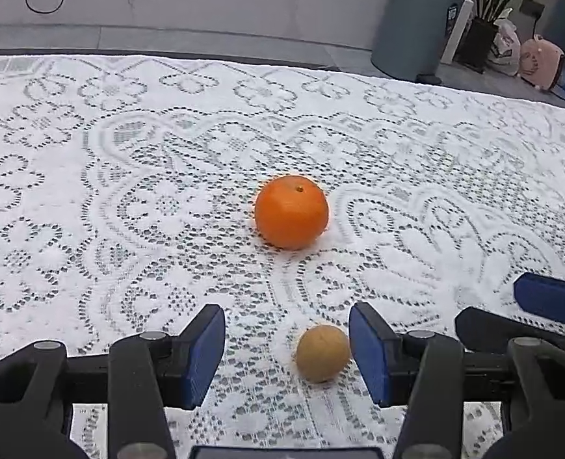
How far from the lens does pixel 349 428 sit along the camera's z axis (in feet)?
0.71

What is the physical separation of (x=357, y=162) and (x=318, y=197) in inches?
4.43

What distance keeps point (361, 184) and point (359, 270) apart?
9.0 centimetres

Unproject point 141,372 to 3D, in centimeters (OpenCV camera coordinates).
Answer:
(-2.7, 2.8, 8.8)

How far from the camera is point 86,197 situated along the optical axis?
0.29 meters

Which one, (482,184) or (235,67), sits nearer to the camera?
(482,184)

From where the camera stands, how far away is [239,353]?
0.23 metres

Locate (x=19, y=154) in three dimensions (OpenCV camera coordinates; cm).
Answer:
(-18.3, -5.0, 30.0)

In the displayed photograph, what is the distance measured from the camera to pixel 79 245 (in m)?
0.26

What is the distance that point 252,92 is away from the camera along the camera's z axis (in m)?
0.43

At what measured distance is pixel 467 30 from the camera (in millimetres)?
1888

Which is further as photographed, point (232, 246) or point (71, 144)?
point (71, 144)

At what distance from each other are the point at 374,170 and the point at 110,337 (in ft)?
0.80

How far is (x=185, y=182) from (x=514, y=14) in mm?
2412

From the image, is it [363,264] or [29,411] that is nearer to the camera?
[29,411]

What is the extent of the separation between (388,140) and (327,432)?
0.29 metres

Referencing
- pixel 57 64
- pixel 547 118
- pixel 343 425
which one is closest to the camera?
pixel 343 425

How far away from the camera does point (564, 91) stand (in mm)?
2160

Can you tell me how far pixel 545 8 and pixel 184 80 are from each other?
245.5 centimetres

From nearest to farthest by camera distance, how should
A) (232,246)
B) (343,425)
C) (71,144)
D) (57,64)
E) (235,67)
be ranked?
(343,425) → (232,246) → (71,144) → (57,64) → (235,67)

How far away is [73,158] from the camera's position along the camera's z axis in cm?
31.1

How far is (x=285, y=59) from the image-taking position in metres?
1.53

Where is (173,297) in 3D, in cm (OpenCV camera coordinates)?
(-5.7, 3.6, 24.9)
